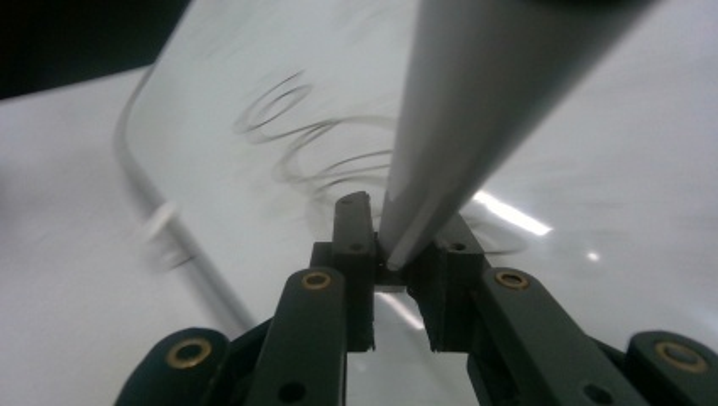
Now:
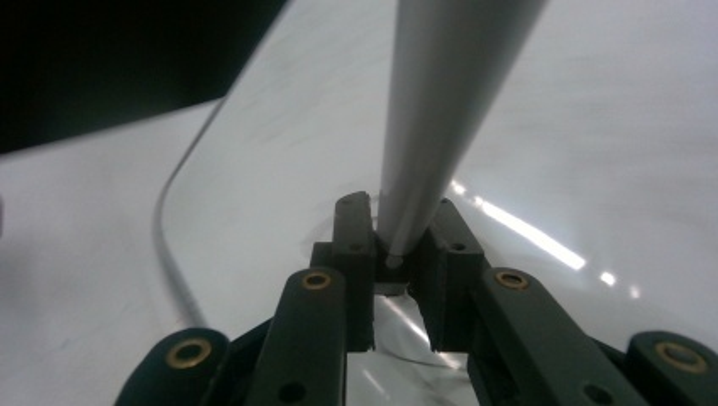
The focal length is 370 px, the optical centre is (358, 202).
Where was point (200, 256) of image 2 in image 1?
[156, 155]
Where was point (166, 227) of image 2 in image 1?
[128, 141]
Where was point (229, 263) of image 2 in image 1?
[179, 153]
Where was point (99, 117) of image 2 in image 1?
[61, 74]
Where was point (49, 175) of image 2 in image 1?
[16, 120]
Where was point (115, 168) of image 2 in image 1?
[80, 113]
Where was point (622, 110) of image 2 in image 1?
out of view
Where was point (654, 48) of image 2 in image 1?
out of view
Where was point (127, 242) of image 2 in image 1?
[94, 167]
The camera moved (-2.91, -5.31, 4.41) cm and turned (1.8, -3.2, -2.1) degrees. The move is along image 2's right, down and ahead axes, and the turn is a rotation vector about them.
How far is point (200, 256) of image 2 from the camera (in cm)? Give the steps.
Same point in image 1: (156, 155)
Lens distortion: small
Corrected for the turn = (156, 155) rotated by (-1.8, 3.2, 2.1) degrees = (184, 161)
Disparity in y = 161 - 256 = -95 px
Pixels from centre = 161 - 202 = -41 px
Depth = (focal length × move down - pixels from centre × move ahead) / disparity = (370 × (-5.31) - (-41) × 4.41) / (-95) = (-1964.7 - (-180.81)) / (-95) = -1783.89 / (-95) = 18.8 cm
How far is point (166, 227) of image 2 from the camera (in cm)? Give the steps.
Same point in image 1: (128, 141)
Lens distortion: small
Corrected for the turn = (128, 141) rotated by (-1.8, 3.2, 2.1) degrees = (159, 147)
Disparity in y = 147 - 227 = -80 px
Pixels from centre = 147 - 202 = -55 px
Depth = (focal length × move down - pixels from centre × move ahead) / disparity = (370 × (-5.31) - (-55) × 4.41) / (-80) = (-1964.7 - (-242.55)) / (-80) = -1722.15 / (-80) = 21.5 cm
